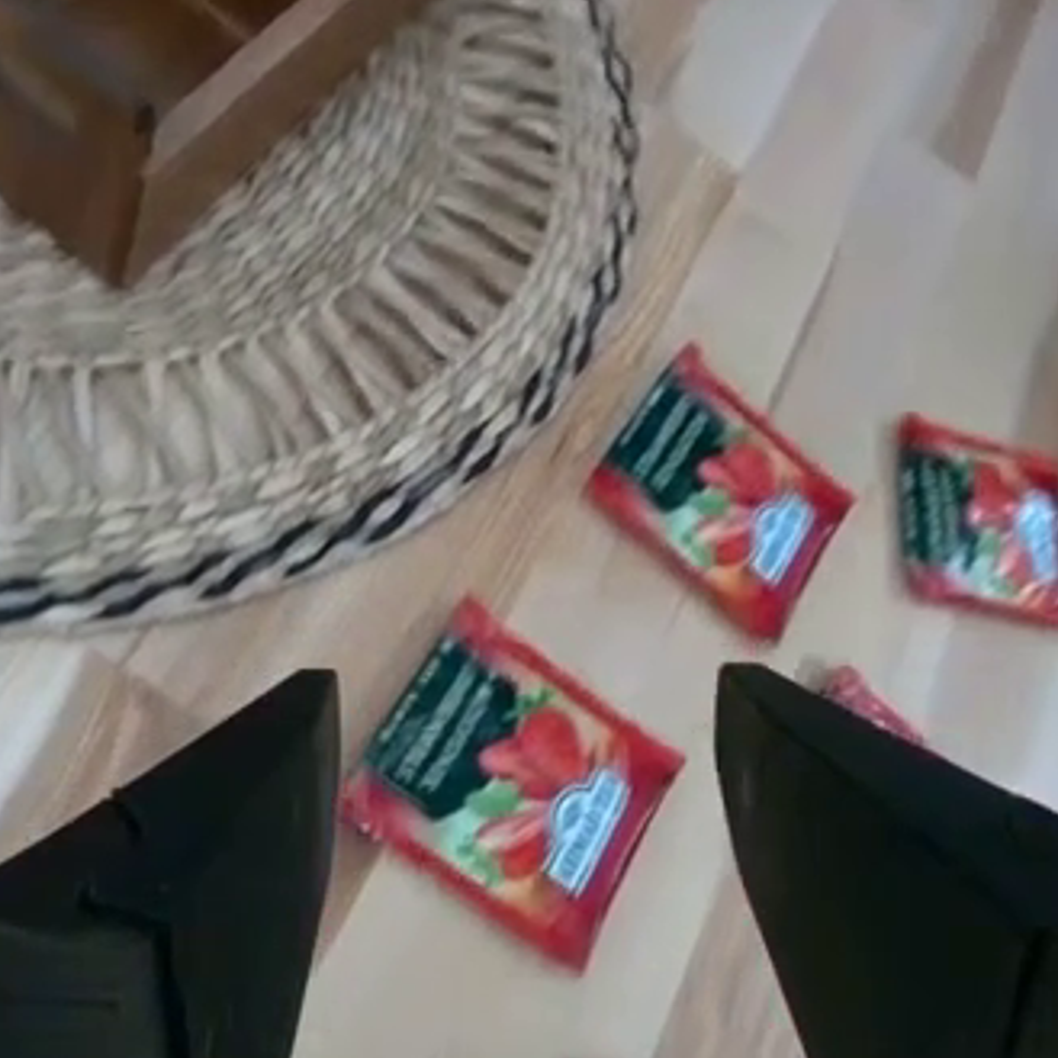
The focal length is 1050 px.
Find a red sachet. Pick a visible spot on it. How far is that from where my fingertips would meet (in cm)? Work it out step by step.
Where the fingertips would meet: at (536, 719), depth ≈ 11.0 cm
Red sachet: at (509, 783), depth ≈ 26.2 cm
Forward = object depth - fingertip depth = 26.2 - 11.0 = 15.2 cm
Right of the fingertips ≈ 0.7 cm
Down from the fingertips ≈ 4.3 cm
Total distance = √(forward² + right² + down²) = √(15.2² + 0.7² + 4.3²) = 15.8 cm
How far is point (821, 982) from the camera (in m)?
0.084
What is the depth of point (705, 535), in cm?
31.0
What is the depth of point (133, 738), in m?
0.238
